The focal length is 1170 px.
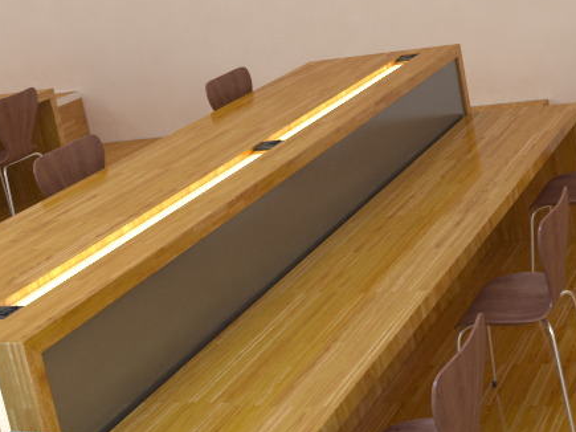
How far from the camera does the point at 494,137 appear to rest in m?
4.73

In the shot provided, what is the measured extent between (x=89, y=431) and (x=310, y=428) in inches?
20.5

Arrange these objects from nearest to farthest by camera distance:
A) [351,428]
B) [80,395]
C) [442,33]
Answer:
[80,395], [351,428], [442,33]

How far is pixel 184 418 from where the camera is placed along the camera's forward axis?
2756 mm

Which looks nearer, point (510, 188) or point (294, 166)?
point (294, 166)

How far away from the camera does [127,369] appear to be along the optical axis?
2.87 meters

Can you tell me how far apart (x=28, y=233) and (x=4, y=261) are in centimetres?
25

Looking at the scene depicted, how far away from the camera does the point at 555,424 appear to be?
3620 millimetres

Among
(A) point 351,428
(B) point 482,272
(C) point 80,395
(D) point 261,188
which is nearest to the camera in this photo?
(C) point 80,395

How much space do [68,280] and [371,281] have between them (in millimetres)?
908

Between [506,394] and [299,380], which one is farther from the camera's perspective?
[506,394]

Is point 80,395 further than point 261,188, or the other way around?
point 261,188

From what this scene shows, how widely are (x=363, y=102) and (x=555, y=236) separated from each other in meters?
1.15

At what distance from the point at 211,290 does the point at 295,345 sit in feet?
1.06

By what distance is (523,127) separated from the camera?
4.78m

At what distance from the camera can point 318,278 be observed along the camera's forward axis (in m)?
3.49

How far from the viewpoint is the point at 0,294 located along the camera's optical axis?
2882 mm

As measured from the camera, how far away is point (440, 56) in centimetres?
499

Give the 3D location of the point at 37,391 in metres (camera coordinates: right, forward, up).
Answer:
(-0.52, 2.56, -0.37)

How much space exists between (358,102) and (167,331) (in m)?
1.59

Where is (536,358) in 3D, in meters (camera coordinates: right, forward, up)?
(0.87, 4.10, -0.49)

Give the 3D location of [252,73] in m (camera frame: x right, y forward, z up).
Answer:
(-0.22, 7.33, 0.89)

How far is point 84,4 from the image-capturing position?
769cm
